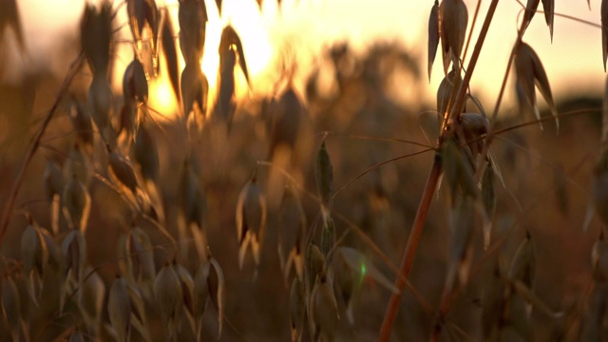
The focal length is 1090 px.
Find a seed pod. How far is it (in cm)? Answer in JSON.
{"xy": [251, 219], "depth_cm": 25.3}
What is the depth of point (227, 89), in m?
0.24
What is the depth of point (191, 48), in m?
0.24
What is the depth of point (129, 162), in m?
0.24
